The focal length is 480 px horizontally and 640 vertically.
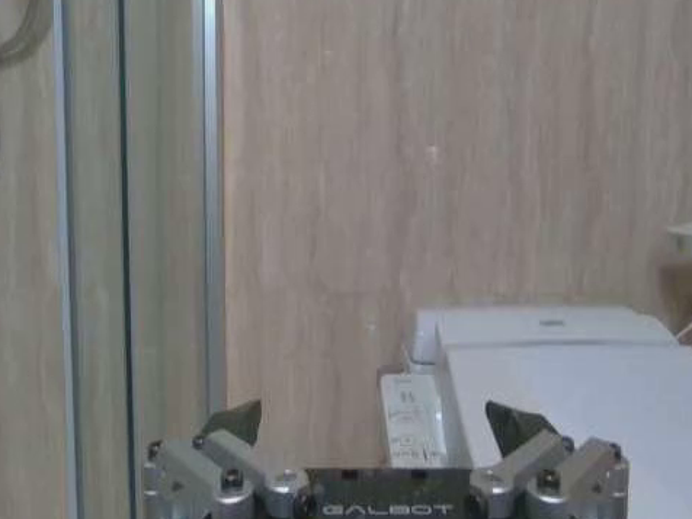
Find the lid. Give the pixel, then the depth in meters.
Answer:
[615, 415], 0.614 meters

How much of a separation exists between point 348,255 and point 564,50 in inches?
22.27

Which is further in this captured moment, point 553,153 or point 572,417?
point 553,153

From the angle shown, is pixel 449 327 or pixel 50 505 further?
pixel 50 505

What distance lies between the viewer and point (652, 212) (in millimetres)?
1024

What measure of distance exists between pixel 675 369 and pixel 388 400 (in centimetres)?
42.2

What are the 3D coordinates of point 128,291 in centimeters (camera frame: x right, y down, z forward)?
(-28.5, 3.1, 62.3)

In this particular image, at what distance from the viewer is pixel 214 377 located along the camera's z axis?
0.974m

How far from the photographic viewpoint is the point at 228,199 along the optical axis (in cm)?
99.8

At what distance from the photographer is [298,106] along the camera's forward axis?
99.2cm

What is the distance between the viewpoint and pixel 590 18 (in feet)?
3.246

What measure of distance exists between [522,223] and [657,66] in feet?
1.267

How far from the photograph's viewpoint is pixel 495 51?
0.991m

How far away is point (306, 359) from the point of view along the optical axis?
1002 mm

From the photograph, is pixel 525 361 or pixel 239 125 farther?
pixel 239 125

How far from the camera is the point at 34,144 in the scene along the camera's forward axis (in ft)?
3.201

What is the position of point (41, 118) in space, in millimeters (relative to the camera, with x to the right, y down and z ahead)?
(-620, -215, 973)

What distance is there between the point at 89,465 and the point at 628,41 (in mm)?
1145
